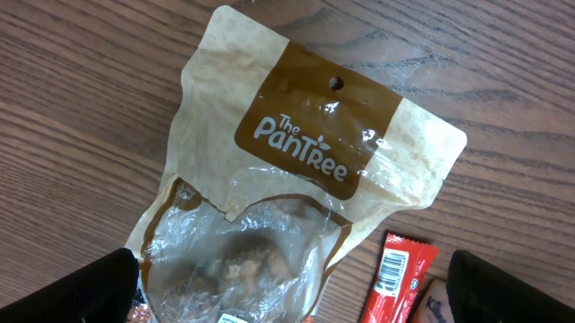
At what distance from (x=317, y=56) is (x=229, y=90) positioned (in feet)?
0.169

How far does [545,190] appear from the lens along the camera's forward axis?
0.591 feet

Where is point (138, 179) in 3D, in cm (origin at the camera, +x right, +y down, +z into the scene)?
(-9.7, 1.2, 19.2)

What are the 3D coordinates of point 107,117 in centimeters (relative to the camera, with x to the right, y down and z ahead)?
(-11.1, -2.7, 18.2)

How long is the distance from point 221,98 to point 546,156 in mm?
192

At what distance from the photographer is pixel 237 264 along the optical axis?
0.591ft

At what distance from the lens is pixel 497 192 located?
0.182 metres

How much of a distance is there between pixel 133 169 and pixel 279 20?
0.423 feet

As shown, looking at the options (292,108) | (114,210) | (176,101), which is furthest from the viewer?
(114,210)

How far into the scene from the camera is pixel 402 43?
16.1 cm

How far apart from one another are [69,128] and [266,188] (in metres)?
0.133

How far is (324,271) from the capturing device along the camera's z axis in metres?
0.196

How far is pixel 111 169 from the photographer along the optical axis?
0.192m

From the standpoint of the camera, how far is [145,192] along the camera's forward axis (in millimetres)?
195

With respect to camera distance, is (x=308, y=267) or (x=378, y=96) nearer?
(x=378, y=96)

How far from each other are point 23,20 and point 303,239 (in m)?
0.206

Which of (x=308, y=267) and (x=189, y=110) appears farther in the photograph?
(x=308, y=267)

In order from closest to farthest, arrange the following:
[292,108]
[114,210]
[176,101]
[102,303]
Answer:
[102,303], [292,108], [176,101], [114,210]

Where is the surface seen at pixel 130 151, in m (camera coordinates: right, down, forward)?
(-0.100, -0.006, 0.187)

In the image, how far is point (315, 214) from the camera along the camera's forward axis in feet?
0.539

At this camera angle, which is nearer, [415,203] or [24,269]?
[415,203]

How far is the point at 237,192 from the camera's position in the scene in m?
0.167

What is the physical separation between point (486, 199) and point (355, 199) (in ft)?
0.309
